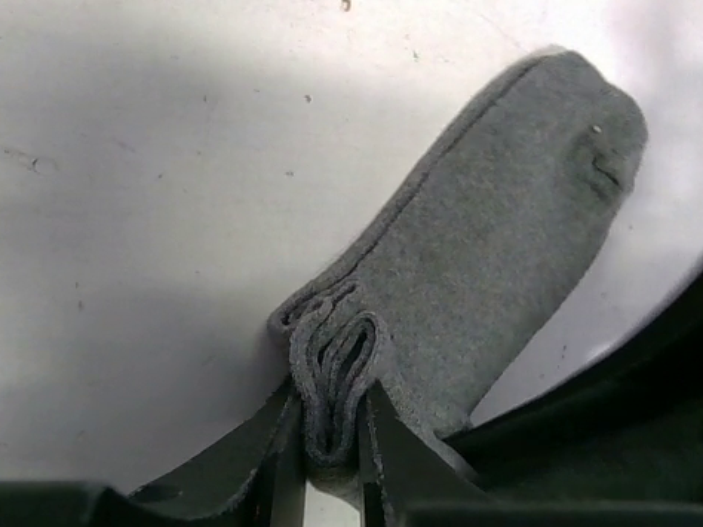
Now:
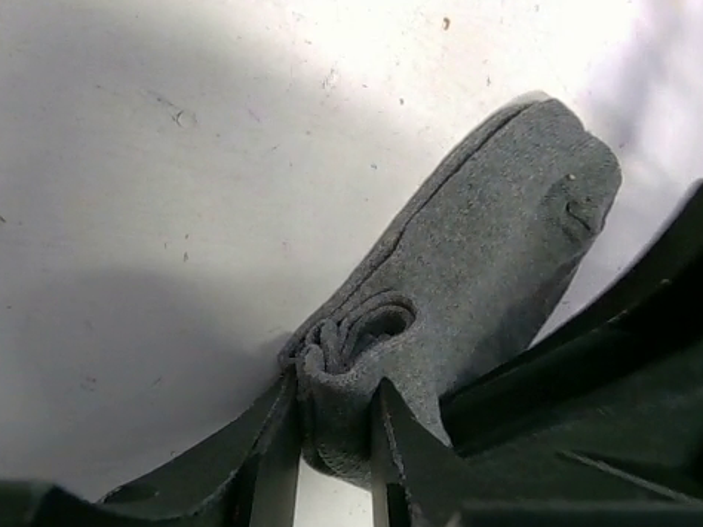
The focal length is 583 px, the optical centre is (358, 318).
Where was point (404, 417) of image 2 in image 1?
on the gripper
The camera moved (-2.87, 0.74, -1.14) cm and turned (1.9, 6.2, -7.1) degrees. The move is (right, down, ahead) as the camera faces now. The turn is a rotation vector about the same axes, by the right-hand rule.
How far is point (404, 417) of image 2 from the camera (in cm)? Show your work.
In image 1: it moves with the camera, so can't triangulate
Depth ≈ 11.2 cm
